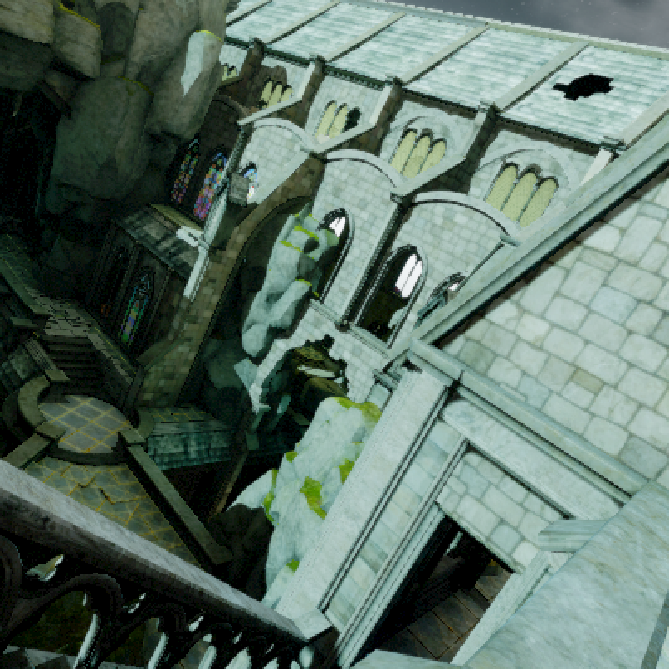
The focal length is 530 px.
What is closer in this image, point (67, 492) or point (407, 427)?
point (407, 427)

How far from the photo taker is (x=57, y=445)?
21.8 meters

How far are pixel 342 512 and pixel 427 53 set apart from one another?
97.2 ft

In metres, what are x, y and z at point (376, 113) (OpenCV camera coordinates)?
(2.11, -11.65, 28.45)

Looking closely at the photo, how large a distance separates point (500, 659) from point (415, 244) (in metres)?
22.2

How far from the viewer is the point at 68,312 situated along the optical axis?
100 feet

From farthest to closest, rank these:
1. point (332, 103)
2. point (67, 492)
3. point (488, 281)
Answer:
1. point (332, 103)
2. point (67, 492)
3. point (488, 281)

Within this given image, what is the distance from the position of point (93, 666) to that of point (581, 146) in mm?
25078

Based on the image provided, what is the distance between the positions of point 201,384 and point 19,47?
59.6 feet

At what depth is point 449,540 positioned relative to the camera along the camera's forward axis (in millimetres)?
11338

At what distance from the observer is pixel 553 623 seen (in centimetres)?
242

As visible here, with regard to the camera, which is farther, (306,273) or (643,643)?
(306,273)

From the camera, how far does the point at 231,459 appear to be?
28.9m

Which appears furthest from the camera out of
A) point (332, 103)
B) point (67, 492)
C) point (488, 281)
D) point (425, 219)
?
point (332, 103)

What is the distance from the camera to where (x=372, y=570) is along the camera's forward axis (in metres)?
7.61

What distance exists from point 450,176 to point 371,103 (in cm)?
786

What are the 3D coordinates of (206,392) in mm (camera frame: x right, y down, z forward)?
(-6968, 3148, 28326)

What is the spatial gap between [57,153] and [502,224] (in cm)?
2360

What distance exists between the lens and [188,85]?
91.1 ft

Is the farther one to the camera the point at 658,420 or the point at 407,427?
the point at 407,427

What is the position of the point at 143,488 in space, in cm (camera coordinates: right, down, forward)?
(-812, 653, 2195)

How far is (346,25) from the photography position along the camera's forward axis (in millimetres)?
34970

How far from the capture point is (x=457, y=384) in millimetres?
6995
